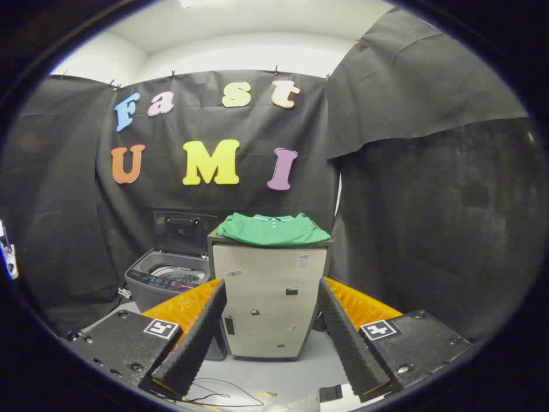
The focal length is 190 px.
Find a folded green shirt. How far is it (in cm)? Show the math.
Location: (273, 229)
Edges: (215, 229), (322, 229)
Size in the image = 322 - 215 = 107 px
Actual size ≈ 33.3 cm
Distance from the camera = focal length · actual size / size in the image = 190 · 33.3 / 107 = 59.1 cm
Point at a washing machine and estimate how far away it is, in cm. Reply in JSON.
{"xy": [167, 279], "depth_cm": 61.6}
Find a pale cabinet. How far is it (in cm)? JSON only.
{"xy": [269, 305], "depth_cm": 59.6}
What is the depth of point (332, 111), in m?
0.930
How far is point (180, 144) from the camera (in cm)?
101.9
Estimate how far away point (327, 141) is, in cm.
103.5
